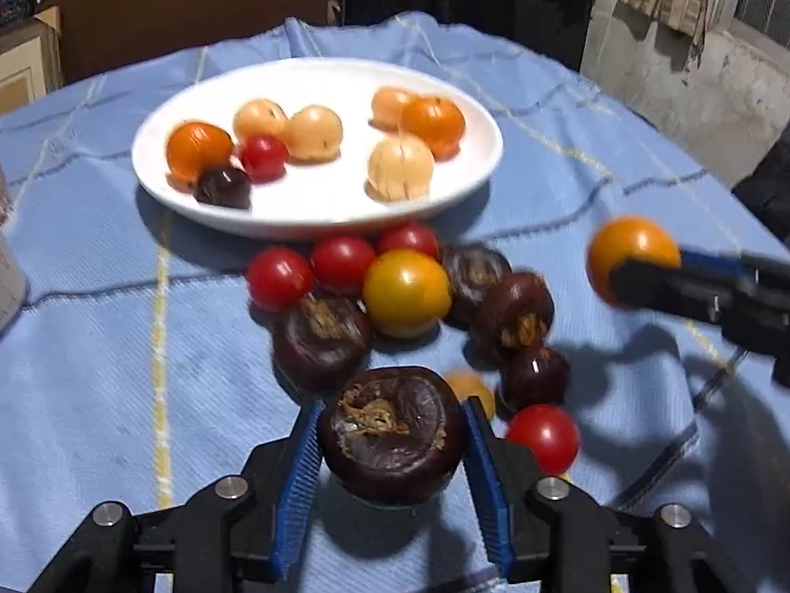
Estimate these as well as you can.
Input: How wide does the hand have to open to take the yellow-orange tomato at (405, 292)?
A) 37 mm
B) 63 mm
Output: A
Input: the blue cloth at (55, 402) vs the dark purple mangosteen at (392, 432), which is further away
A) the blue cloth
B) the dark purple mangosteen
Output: A
